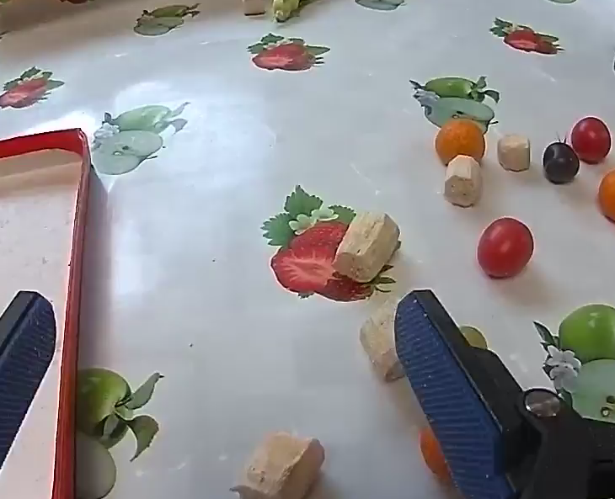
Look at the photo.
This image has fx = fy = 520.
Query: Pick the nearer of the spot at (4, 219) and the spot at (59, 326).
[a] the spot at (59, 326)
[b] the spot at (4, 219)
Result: a
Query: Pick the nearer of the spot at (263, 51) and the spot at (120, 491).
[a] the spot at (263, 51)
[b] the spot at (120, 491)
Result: b
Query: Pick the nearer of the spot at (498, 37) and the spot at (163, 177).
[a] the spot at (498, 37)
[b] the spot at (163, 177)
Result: b
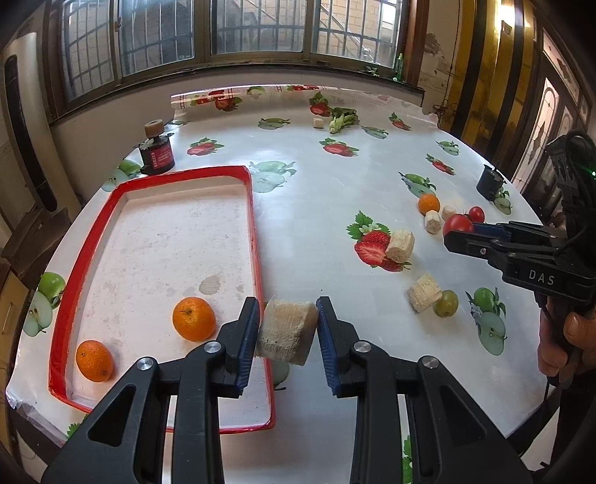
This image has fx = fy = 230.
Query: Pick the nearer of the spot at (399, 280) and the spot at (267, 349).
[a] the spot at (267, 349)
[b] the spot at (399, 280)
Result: a
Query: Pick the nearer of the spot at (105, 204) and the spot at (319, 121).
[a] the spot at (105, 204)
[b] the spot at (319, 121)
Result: a
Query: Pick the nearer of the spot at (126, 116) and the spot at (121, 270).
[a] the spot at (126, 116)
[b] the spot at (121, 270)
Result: b
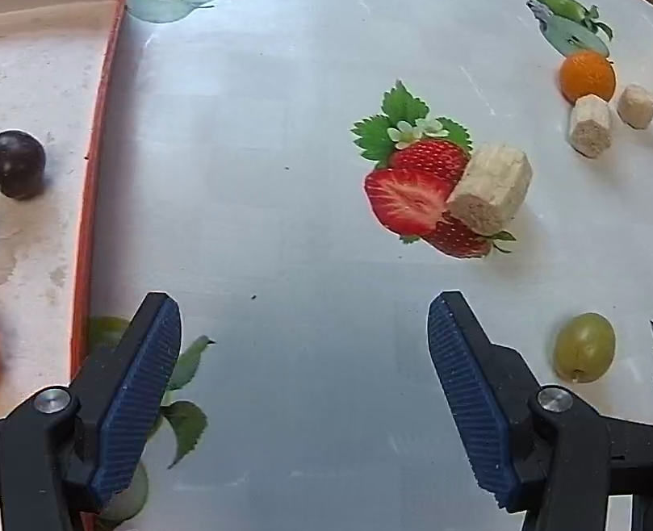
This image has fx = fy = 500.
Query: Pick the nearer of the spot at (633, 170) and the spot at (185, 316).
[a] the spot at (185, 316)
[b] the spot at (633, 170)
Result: a
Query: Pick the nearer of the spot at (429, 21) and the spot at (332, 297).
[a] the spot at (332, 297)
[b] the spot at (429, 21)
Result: a
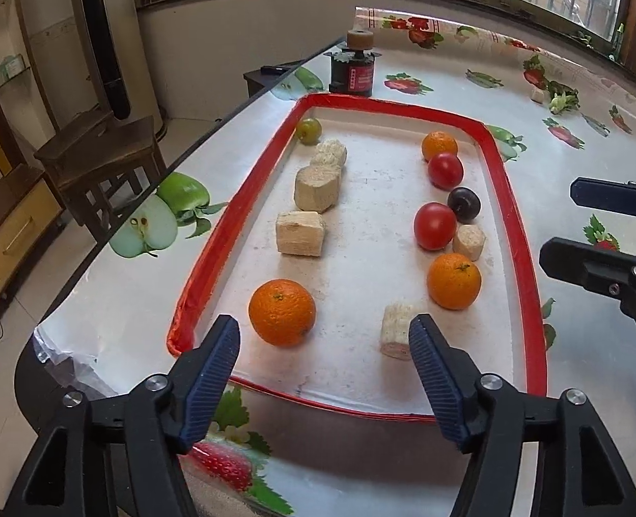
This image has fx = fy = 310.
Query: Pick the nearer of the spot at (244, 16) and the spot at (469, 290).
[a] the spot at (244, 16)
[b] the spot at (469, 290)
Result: b
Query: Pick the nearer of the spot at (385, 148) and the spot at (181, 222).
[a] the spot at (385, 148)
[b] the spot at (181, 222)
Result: b
